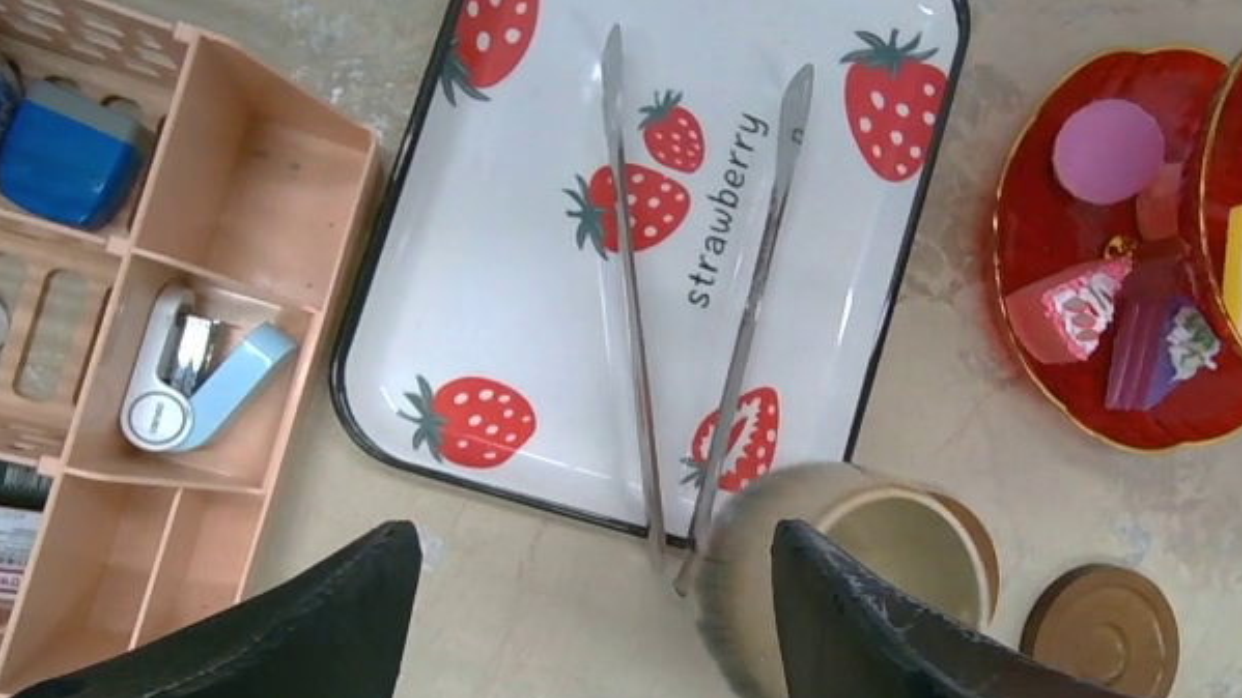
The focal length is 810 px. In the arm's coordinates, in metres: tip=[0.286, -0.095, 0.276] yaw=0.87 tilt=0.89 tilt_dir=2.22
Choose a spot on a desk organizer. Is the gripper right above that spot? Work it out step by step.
Desk organizer: pixel (258, 183)
Going straight down, the gripper lands at: (482, 468)
Offset right in the image ≈ -0.103 m
Offset up in the image ≈ 0.133 m
Image right, in the arm's axes = (cos(yaw), sin(yaw)) = (cos(0.87), sin(0.87)) = (0.645, 0.764)
Image up, in the arm's axes = (-sin(yaw), cos(yaw)) = (-0.764, 0.645)
Move = offset right × image right + offset up × image up = -0.103 × (0.645, 0.764) + 0.133 × (-0.764, 0.645) = (-0.168, 0.007) m
New position = tip + move = (0.286, -0.095) + (-0.168, 0.007) = (0.118, -0.088) m
Distance to move = √((-0.168)² + 0.007²) = 0.168 m
Lined up (within 0.02 m)? 0.168 ≥ 0.02, so no
